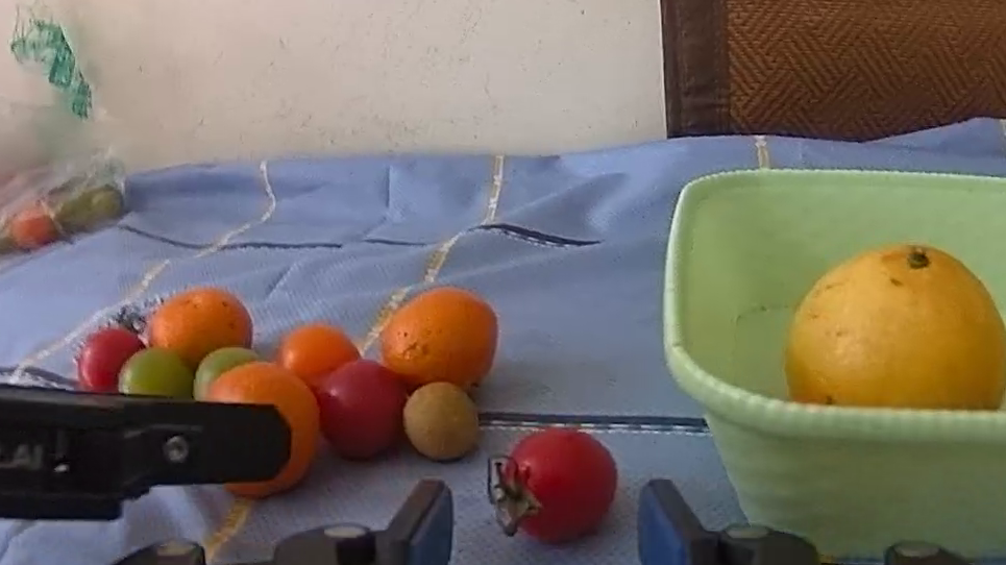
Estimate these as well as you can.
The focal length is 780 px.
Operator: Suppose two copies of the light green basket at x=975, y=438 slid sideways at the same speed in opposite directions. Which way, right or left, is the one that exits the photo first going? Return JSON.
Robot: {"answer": "right"}
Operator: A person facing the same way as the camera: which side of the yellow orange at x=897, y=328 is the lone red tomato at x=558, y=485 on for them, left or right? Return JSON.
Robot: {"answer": "left"}
